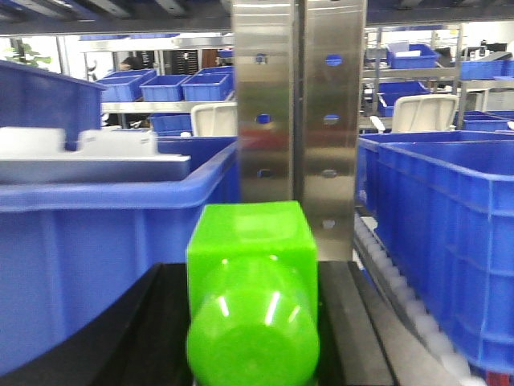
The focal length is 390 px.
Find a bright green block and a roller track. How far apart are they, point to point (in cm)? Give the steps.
Bright green block: pixel (250, 266), depth ≈ 8.7 cm
Roller track: pixel (401, 290), depth ≈ 48.2 cm
Gap across the image ≈ 22.3 cm
Depth gap = 48.2 - 8.7 = 39.5 cm
Straight-line distance = √(gap across the image² + depth gap²) = √(22.3² + 39.5²) = 45.4 cm
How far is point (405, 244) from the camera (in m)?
0.517
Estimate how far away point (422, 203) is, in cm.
43.8
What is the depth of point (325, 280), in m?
0.099
